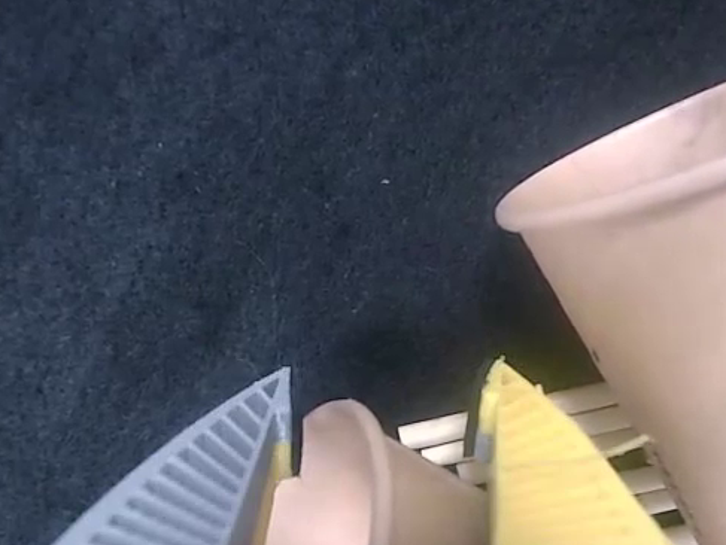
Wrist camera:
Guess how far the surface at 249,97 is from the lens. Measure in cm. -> 13.8
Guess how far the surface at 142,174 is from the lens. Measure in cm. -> 13.8
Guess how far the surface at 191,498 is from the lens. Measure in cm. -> 9.3
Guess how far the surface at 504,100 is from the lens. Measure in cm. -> 14.3
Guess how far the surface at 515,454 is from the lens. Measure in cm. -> 10.3
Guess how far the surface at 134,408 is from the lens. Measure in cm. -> 14.4
